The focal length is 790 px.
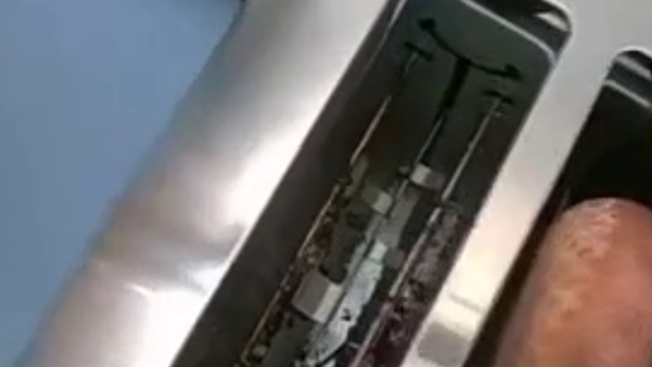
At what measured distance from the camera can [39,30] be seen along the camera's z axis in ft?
1.201

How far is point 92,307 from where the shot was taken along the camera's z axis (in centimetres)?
15.5

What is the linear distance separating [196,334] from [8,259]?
210 mm

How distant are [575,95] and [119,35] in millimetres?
254

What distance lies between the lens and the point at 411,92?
207mm

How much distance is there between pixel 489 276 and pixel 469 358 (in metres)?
0.016

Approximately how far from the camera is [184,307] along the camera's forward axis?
0.507ft

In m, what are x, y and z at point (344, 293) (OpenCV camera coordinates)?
(0.006, 0.033, 0.233)

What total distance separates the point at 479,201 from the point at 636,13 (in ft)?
0.187

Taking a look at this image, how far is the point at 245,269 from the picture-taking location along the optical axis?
16.6 centimetres

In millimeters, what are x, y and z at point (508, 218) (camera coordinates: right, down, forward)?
(36, 7, 151)

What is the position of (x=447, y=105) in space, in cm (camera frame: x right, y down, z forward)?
(3.3, -2.1, 20.8)

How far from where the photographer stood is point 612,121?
0.561 ft

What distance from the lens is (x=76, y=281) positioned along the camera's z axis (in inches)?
6.38

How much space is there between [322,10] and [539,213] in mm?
63

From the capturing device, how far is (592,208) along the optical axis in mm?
141

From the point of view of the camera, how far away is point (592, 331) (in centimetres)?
11.7
